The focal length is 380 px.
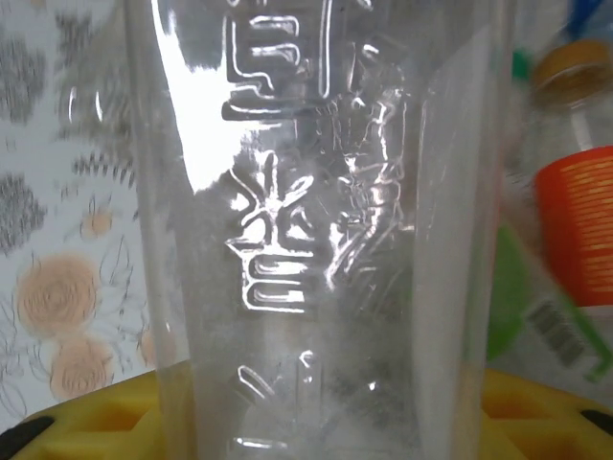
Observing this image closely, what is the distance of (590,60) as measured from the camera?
0.668 feet

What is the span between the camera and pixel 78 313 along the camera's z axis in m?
0.19

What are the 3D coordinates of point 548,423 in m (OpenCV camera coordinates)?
(0.038, 0.031, 0.059)

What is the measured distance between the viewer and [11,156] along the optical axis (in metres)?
0.20

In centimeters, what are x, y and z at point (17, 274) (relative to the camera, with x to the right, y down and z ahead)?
(-15.1, 2.3, 19.1)

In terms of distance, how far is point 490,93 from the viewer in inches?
7.95

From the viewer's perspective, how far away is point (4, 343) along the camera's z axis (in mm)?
183

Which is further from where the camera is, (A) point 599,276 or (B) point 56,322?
(B) point 56,322

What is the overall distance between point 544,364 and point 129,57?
262 millimetres

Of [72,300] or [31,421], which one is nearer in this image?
[31,421]

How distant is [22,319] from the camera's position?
0.19 meters

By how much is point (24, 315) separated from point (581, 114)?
0.35m

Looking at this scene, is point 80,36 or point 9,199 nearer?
point 9,199

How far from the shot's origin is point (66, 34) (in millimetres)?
225

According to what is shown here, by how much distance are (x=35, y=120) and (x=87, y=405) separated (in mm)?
208

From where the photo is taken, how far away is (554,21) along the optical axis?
24.1cm

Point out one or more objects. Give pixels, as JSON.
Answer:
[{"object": "clear ribbed bottle", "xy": [327, 240]}]

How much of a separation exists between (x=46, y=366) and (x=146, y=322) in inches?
2.00
